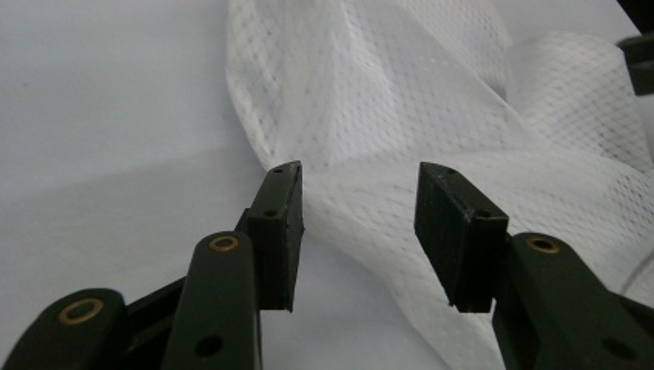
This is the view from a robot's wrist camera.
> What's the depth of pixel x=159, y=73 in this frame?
14.9 cm
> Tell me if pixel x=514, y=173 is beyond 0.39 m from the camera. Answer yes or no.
no
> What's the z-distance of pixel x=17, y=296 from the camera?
10.8 cm
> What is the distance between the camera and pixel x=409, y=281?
15.4 cm
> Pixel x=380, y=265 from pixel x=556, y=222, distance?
14.3 cm
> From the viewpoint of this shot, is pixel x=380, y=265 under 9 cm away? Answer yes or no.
no
